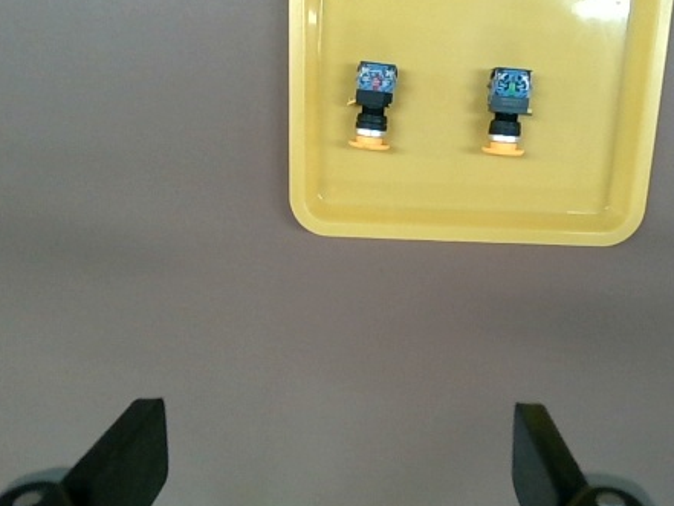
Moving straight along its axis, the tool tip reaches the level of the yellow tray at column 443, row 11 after 0.400 metres.
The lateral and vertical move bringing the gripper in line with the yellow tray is 0.069 metres to the right and 0.188 metres up.
